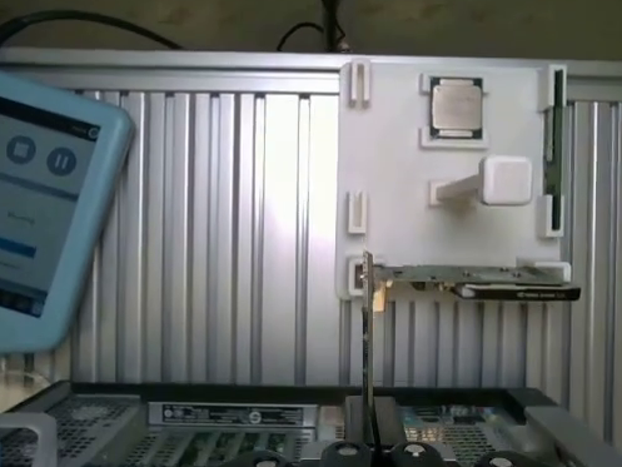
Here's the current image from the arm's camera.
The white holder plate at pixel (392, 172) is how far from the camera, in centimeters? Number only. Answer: 42.6
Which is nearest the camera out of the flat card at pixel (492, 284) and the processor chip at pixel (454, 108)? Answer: flat card
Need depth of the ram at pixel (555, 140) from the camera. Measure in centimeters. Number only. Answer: 40.5
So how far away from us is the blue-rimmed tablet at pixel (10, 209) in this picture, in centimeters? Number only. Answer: 41.4
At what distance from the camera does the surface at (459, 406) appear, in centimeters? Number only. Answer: 41.1
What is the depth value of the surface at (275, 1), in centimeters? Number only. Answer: 129.6
